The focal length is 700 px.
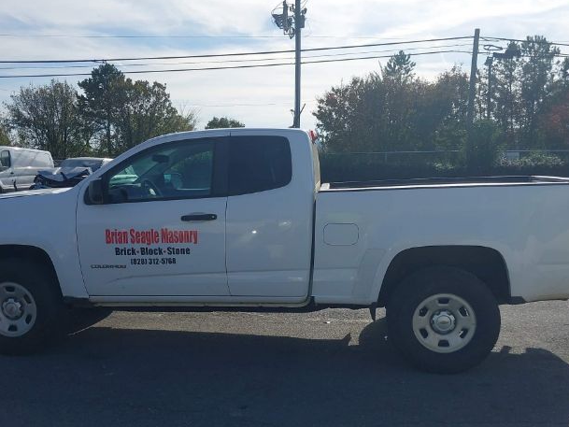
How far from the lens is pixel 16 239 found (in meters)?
6.14

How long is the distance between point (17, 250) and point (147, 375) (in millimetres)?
1737

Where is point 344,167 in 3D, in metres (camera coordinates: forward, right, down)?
(31.51, 2.68, -2.05)

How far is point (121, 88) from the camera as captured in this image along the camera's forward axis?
1881 inches

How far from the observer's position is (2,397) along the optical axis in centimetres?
525

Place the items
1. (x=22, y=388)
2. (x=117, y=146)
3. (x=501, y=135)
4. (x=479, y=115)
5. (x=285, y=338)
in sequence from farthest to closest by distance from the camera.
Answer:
(x=479, y=115)
(x=117, y=146)
(x=501, y=135)
(x=285, y=338)
(x=22, y=388)

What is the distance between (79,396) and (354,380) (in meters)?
2.21

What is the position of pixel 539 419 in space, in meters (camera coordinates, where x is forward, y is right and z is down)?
(4.88, 1.79, 1.44)

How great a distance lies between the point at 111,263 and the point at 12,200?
44.6 inches

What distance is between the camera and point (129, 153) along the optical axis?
20.5 ft

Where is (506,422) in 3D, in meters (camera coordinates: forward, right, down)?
(4.82, 1.54, 1.45)

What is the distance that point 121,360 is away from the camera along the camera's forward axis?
6270mm

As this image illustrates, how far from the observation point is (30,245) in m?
6.14

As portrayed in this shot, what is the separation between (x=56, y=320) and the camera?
6.20 meters

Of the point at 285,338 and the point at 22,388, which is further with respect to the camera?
the point at 285,338

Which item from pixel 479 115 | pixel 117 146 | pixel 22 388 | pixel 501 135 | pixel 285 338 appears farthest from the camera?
pixel 479 115

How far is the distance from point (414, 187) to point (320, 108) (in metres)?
42.6

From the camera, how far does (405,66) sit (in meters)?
58.7

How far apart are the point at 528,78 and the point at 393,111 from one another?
78.6ft

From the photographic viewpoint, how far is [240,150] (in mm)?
6186

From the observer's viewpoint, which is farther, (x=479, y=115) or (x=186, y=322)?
(x=479, y=115)

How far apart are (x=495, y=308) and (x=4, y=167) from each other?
20.6 meters

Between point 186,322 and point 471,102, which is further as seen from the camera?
point 471,102
